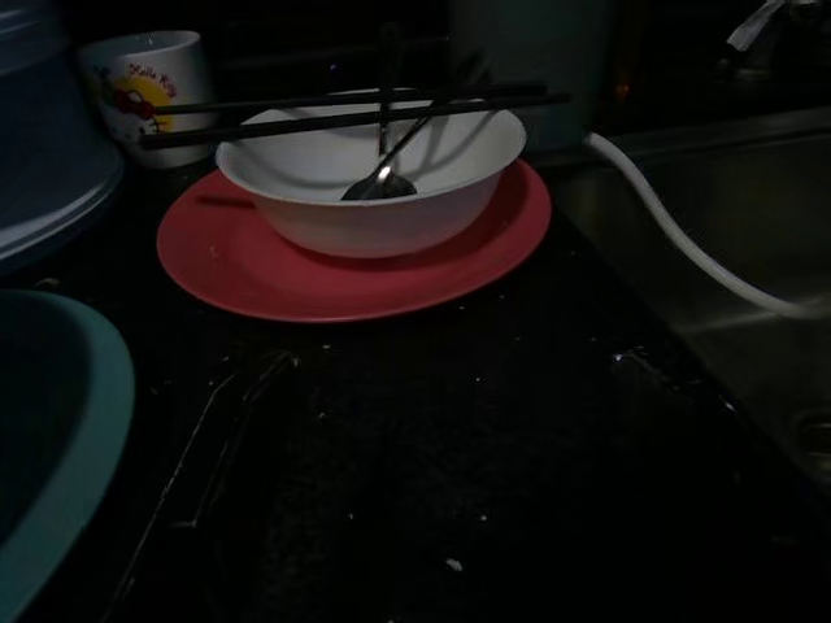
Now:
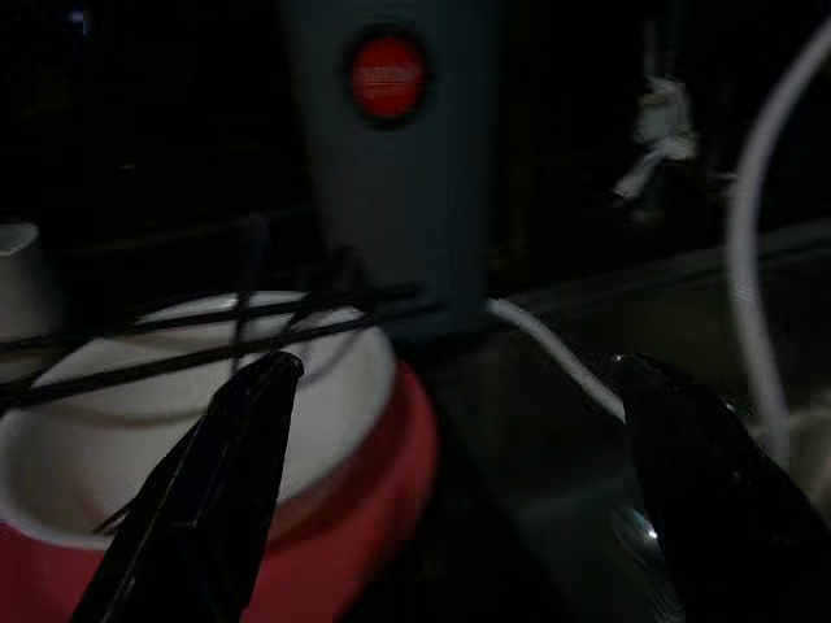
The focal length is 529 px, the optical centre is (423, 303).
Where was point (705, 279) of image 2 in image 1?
[809, 138]
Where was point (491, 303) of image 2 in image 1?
[593, 137]
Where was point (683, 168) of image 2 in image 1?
[804, 20]
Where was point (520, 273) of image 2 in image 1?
[620, 116]
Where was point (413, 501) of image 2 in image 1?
[540, 239]
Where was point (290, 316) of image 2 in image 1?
[428, 101]
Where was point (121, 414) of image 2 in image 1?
[290, 168]
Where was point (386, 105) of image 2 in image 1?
out of view
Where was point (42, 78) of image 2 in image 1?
out of view
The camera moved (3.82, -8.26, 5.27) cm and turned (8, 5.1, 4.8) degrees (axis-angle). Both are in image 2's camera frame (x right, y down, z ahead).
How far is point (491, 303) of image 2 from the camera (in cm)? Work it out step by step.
Match in image 1: (593, 137)
Lens distortion: small
With the camera's turn undone = (593, 137) rotated by (-8, -5.1, -4.8) degrees = (527, 207)
Parallax in y = 207 - 303 = -96 px
Pixels from centre = 207 - 303 = -96 px
Depth = (focal length * move down - pixels from centre * move ahead) / parallax = (529 * (-8.26) - (-96) * 5.27) / (-96) = (-4369.54 - (-505.92)) / (-96) = -3863.62 / (-96) = 40.2 cm
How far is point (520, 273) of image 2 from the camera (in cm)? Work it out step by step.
Match in image 1: (620, 116)
Lens distortion: small
With the camera's turn undone = (620, 116) rotated by (-8, -5.1, -4.8) degrees = (549, 187)
Parallax in y = 187 - 273 = -86 px
Pixels from centre = 187 - 303 = -116 px
Depth = (focal length * move down - pixels from centre * move ahead) / parallax = (529 * (-8.26) - (-116) * 5.27) / (-86) = (-4369.54 - (-611.32)) / (-86) = -3758.22 / (-86) = 43.7 cm
